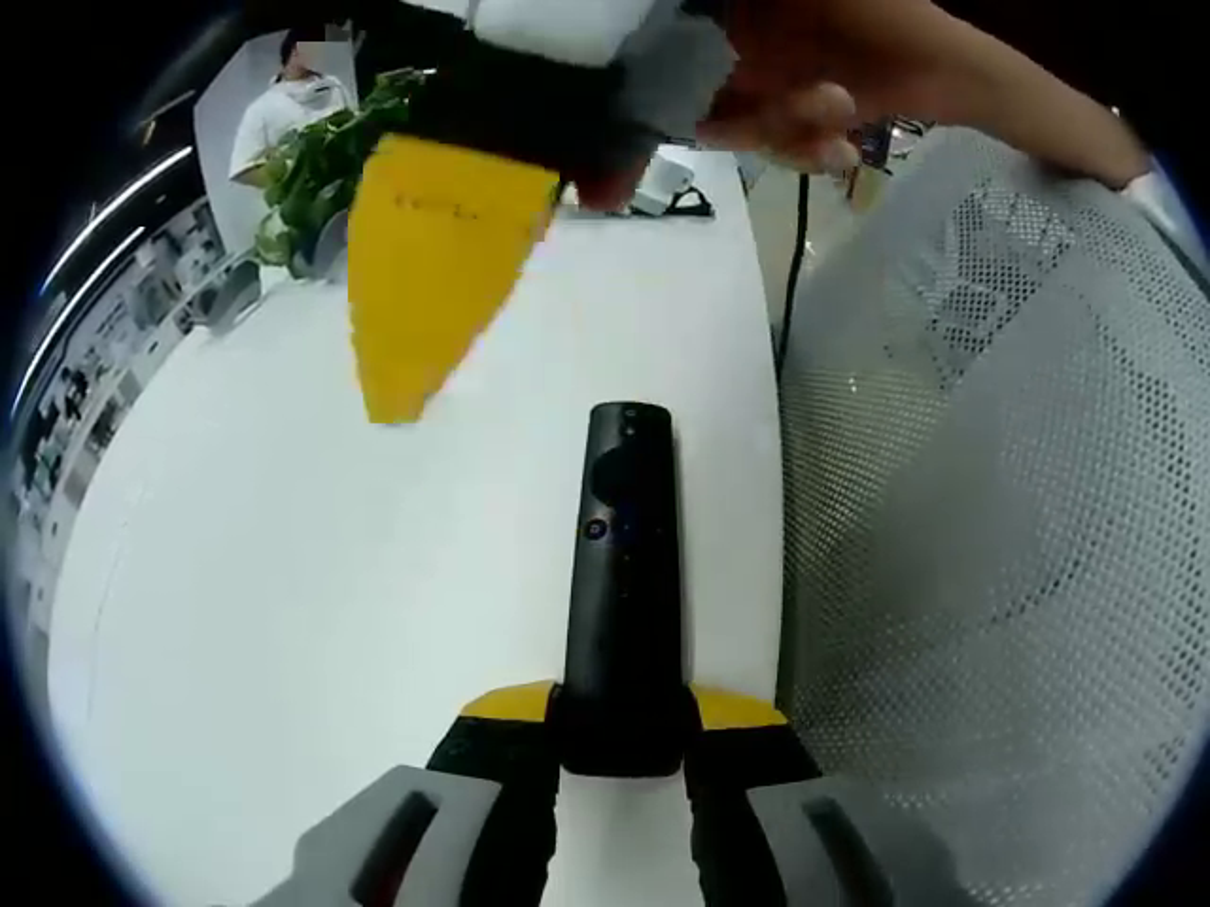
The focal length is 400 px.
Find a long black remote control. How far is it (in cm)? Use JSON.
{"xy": [624, 700], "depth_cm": 9.7}
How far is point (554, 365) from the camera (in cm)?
22.0
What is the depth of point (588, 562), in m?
0.135
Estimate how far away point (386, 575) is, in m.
0.145
